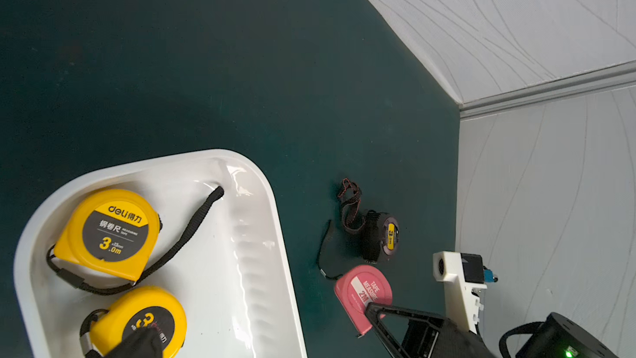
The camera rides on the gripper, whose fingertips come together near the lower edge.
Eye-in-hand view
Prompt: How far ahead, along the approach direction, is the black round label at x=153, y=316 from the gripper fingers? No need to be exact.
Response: 0.08 m more.

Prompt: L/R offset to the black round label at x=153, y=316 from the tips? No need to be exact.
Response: Something like 0.11 m left.

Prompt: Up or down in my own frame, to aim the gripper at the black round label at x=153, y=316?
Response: The gripper should go down.

